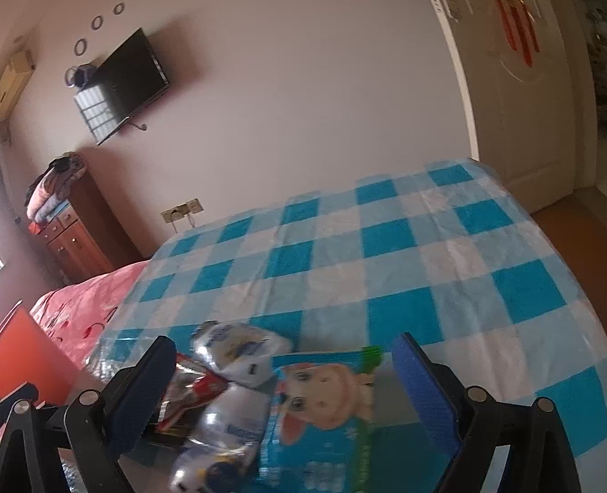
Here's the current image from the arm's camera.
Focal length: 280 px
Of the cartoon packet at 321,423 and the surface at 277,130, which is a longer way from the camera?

The surface at 277,130.

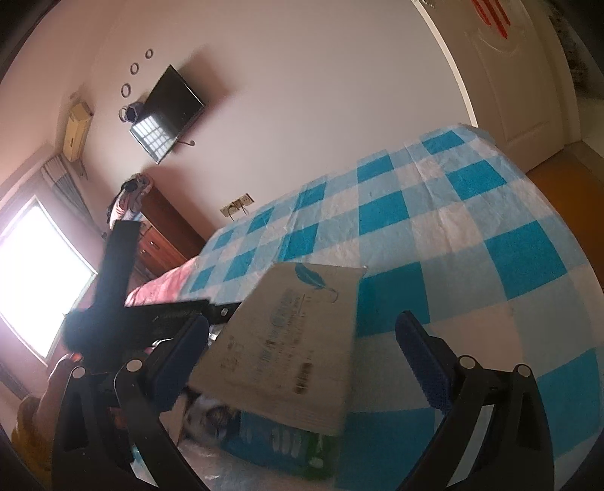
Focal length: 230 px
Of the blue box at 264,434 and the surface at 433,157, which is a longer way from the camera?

The surface at 433,157.

